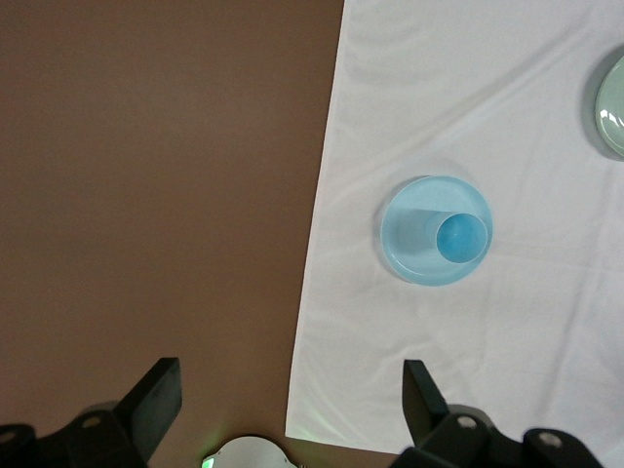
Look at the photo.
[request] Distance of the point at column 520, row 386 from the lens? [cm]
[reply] 69.1 cm
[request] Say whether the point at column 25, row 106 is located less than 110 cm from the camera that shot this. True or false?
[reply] true
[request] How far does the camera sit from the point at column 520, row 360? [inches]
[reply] 26.8 in
